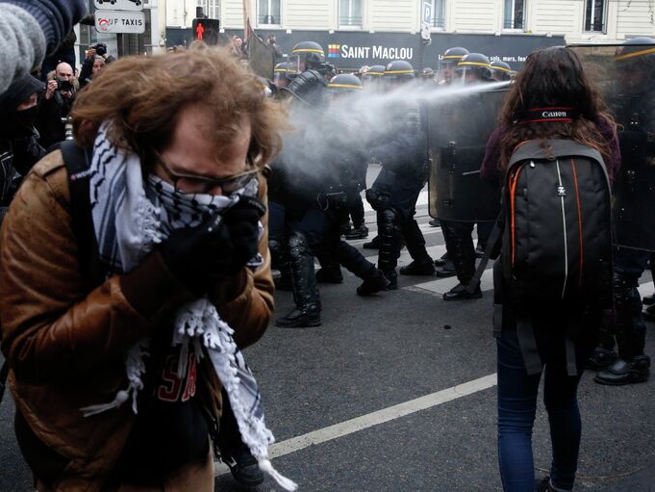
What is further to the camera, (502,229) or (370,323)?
(370,323)

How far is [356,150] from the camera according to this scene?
6.23m

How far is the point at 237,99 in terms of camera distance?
1575 millimetres

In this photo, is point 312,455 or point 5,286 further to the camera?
point 312,455

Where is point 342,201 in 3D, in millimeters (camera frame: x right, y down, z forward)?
(122, -351, 6063)

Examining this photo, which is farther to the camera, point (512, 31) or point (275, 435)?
point (512, 31)

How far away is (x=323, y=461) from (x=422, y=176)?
428 centimetres

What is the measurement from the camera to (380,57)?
3075cm

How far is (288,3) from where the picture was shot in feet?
99.7

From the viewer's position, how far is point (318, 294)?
6320mm

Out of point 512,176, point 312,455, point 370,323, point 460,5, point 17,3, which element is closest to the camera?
point 17,3

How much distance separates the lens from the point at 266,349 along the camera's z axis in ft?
17.5

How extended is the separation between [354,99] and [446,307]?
216 cm

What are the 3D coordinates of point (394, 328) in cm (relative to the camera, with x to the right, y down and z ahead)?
(51, 63, 583)

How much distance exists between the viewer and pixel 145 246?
1.58 metres

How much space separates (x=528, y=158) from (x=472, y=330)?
3.26m

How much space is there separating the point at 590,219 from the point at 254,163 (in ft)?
4.64

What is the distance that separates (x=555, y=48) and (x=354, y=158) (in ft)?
10.9

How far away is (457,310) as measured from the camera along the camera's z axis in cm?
640

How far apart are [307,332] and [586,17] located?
32.0m

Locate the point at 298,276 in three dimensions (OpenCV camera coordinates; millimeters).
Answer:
(-225, 240, 5976)

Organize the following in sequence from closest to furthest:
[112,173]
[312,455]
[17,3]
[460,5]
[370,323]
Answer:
[17,3], [112,173], [312,455], [370,323], [460,5]

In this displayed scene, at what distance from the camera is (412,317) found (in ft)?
20.2
